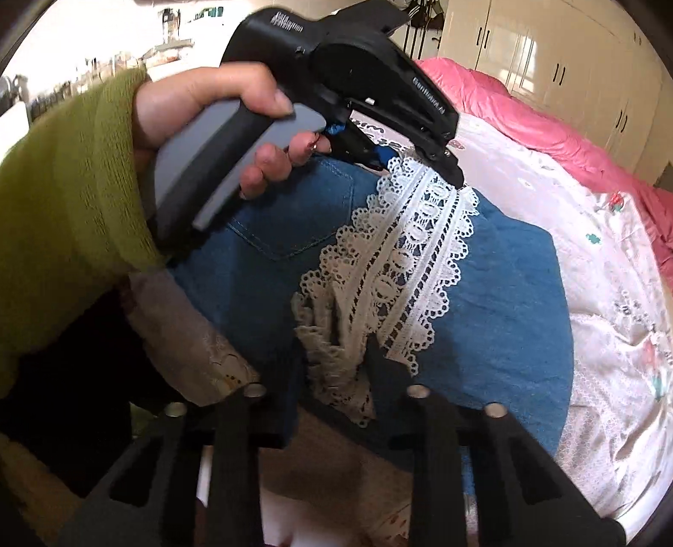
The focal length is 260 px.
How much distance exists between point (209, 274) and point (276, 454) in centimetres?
10.3

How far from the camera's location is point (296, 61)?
91mm

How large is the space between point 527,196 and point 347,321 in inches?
14.03

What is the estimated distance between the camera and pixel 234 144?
0.11 m

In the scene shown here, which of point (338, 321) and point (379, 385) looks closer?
point (379, 385)

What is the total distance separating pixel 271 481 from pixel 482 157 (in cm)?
48.9

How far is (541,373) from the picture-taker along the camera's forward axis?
109 mm

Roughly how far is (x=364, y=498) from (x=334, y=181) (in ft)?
0.64

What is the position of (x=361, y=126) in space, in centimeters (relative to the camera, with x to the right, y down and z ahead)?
(3.8, -22.1, 34.9)

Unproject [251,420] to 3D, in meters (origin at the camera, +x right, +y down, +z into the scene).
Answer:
(-0.025, 0.043, 0.066)

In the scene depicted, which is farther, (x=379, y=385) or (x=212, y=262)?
(x=212, y=262)

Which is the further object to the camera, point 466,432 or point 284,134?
point 284,134

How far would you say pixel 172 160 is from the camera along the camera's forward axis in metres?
0.10

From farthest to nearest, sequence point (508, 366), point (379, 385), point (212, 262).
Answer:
1. point (212, 262)
2. point (508, 366)
3. point (379, 385)

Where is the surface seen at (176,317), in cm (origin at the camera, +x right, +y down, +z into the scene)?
(-9.7, 2.6, 13.8)

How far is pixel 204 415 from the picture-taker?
68mm

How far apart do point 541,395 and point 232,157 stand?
20.6 centimetres

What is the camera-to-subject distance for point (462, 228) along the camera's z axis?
169 mm

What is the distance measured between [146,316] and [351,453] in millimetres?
149

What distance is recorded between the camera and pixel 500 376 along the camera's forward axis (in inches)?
4.32

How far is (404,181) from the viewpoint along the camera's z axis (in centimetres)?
17.9

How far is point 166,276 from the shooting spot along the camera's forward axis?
150mm

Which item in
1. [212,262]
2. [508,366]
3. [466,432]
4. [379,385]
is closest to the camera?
[466,432]
